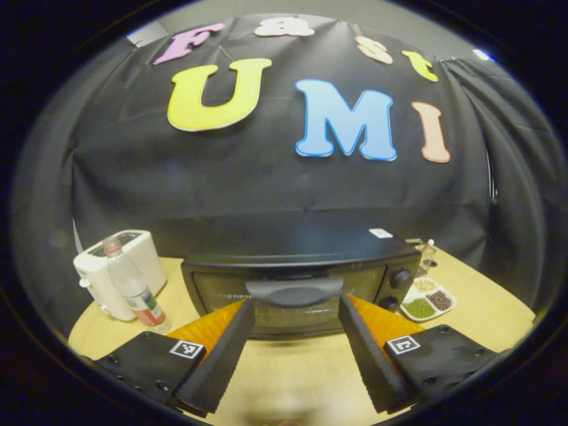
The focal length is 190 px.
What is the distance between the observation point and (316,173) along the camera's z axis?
539mm

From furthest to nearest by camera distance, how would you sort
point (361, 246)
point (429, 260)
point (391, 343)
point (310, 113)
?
point (310, 113) > point (429, 260) > point (361, 246) > point (391, 343)

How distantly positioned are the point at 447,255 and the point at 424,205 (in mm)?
248

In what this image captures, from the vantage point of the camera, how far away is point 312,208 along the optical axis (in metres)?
0.563

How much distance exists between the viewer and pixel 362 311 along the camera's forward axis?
0.110 m

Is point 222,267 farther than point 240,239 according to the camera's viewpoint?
No

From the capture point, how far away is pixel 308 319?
246 millimetres

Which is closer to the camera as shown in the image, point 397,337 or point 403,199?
point 397,337

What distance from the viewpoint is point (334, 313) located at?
24.4 cm

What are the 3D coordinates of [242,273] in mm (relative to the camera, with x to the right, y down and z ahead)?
(-50, 82, 214)

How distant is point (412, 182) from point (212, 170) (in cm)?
68.0

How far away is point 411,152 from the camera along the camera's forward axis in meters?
0.546

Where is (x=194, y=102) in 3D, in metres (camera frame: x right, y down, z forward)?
(-0.287, -0.399, 0.453)

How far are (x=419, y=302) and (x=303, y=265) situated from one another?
34.3 cm

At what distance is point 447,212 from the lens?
2.041 ft

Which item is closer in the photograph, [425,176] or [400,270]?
[400,270]

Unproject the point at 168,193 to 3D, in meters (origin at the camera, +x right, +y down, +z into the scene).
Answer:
(-0.356, -0.069, 0.507)

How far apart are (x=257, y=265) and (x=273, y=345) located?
0.206 m

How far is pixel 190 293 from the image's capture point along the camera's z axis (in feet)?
0.758

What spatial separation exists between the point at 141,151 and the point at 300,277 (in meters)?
0.631

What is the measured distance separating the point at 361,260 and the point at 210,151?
49.3 cm

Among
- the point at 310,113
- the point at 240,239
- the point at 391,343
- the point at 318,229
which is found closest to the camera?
the point at 391,343

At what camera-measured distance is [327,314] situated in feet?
0.803
